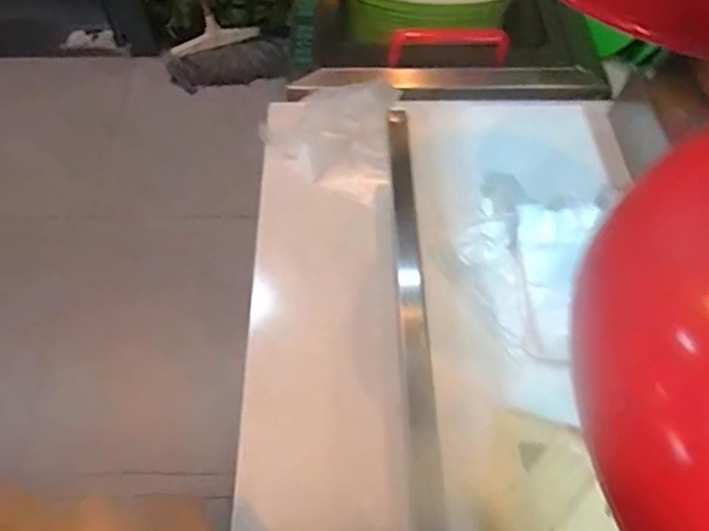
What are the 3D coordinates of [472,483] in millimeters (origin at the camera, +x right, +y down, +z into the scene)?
(117, 216, 579)

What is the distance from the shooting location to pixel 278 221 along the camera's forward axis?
885 mm

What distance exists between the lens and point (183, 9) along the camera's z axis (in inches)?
78.73

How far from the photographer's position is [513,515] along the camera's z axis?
1.836ft

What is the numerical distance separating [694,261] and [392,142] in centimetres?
63.3

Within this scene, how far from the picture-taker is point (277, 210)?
2.917 ft

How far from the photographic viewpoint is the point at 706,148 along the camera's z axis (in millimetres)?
238

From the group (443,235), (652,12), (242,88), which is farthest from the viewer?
(242,88)

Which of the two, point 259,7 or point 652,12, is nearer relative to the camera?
point 652,12

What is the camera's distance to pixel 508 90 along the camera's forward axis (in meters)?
1.025

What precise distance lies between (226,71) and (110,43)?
0.480 m

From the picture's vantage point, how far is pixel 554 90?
1034 mm

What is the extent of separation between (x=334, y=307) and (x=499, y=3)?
2.675 ft

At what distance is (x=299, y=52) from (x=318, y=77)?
0.370 ft

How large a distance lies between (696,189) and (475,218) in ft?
1.660

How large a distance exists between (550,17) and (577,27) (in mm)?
57

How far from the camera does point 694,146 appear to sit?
0.781 feet

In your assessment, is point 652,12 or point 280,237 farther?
point 280,237

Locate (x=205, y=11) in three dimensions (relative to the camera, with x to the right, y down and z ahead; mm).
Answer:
(-529, -905, 2027)

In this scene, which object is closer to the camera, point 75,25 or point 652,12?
point 652,12

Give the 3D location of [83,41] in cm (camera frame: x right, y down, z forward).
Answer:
(-103.2, -85.2, 216.9)

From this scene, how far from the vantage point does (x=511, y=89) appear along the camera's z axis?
1.028m

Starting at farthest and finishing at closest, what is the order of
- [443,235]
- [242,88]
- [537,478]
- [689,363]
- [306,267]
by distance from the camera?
[242,88] > [306,267] > [443,235] > [537,478] > [689,363]
